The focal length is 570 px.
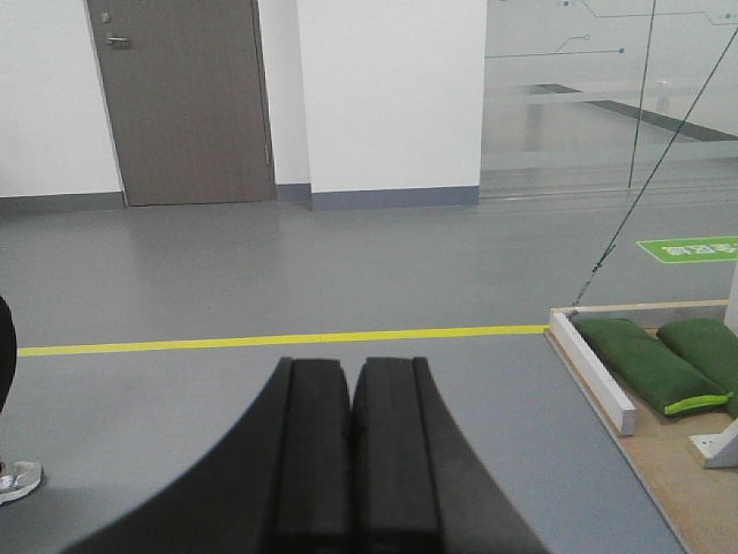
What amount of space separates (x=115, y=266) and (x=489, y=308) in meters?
1.695

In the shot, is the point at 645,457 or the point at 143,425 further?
the point at 143,425

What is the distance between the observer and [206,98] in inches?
129.21

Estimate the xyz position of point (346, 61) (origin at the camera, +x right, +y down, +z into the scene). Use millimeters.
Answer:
(-47, -992, 2980)

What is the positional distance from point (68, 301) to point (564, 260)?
2.065 metres

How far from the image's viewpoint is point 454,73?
2.999 metres

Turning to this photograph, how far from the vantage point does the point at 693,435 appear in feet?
4.488

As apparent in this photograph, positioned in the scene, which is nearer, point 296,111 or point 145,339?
point 145,339

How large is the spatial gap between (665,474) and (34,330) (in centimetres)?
205.0

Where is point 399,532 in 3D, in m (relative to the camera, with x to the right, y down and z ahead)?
(0.006, 0.038, 0.077)

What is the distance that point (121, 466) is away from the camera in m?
1.422

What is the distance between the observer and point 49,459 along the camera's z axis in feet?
4.785

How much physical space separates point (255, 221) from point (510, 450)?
2.105 metres

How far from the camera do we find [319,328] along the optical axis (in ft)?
6.586

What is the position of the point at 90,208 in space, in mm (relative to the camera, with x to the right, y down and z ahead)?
(-1621, -269, 3517)

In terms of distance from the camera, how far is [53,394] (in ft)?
5.662

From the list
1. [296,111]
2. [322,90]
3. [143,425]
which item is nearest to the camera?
[143,425]

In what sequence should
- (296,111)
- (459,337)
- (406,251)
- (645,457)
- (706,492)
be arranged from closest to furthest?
(706,492) < (645,457) < (459,337) < (406,251) < (296,111)

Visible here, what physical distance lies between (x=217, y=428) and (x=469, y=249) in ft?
4.869

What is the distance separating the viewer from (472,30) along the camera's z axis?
292.5 cm

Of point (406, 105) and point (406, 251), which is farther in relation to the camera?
point (406, 105)

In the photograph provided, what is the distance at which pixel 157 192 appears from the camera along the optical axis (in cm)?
348.4

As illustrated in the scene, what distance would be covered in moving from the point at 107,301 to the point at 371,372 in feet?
7.903
